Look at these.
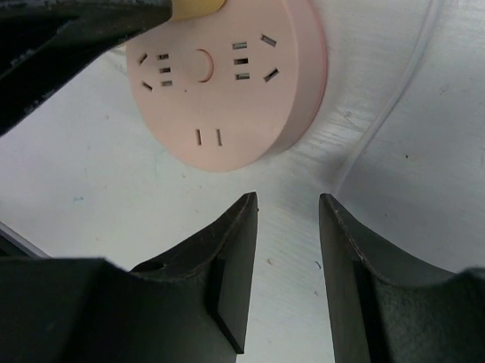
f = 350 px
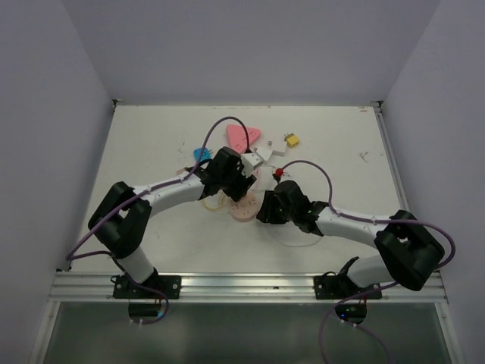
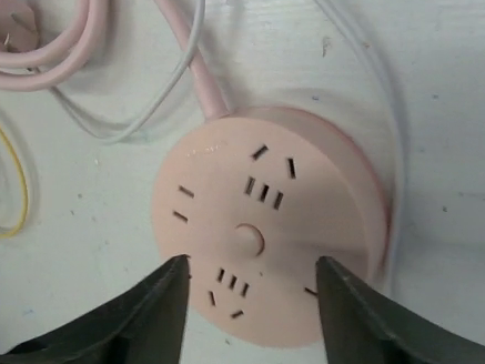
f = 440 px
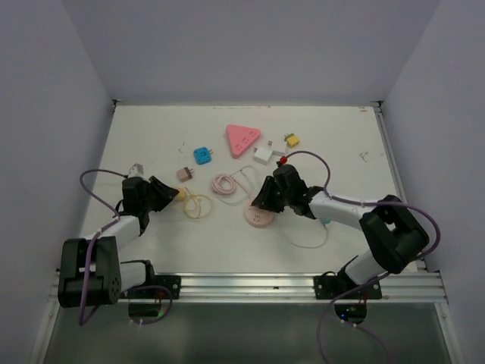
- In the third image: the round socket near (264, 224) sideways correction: 5 millimetres to the right
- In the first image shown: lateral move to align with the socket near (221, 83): 29 millimetres to the left
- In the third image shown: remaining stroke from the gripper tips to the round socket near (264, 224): 25 millimetres
